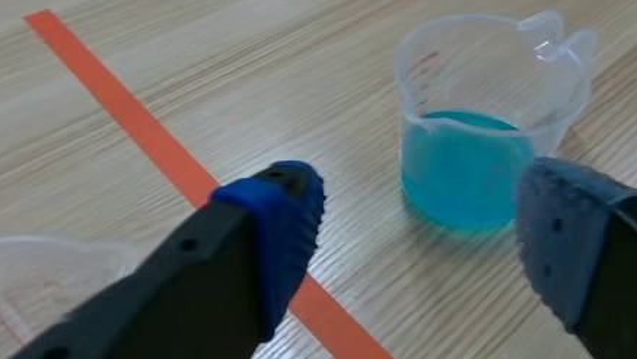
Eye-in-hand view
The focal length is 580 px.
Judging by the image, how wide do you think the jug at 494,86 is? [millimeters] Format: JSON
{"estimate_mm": 84}
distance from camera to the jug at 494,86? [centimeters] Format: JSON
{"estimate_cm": 33.0}
